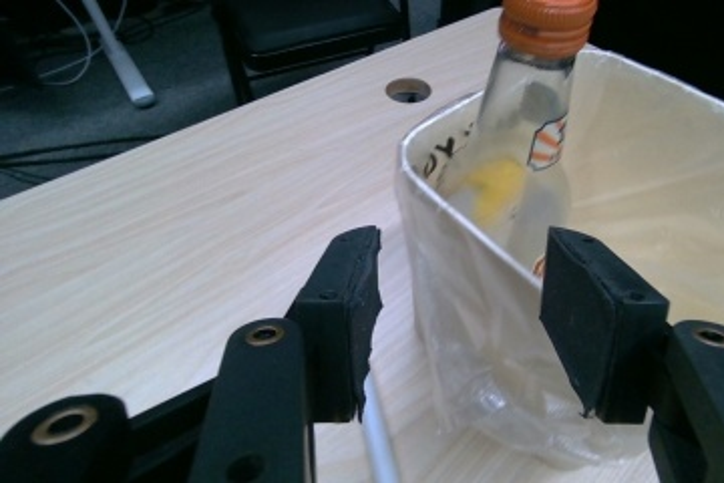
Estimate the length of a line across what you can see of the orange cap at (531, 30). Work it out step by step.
Real size ≈ 2.9 cm
Endpoints: (499, 30), (590, 30)
Size in the image = 590 − 499 = 91 px
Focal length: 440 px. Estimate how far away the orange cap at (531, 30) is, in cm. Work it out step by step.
Depth = focal length × real size ÷ size in the image = 440 × 2.9 ÷ 91 = 14.0 cm
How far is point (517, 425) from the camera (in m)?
0.179
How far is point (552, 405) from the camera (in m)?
0.168
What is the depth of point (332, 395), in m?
0.079
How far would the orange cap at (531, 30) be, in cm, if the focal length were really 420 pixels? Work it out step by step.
Depth = focal length × real size ÷ size in the image = 420 × 2.9 ÷ 91 = 13.4 cm
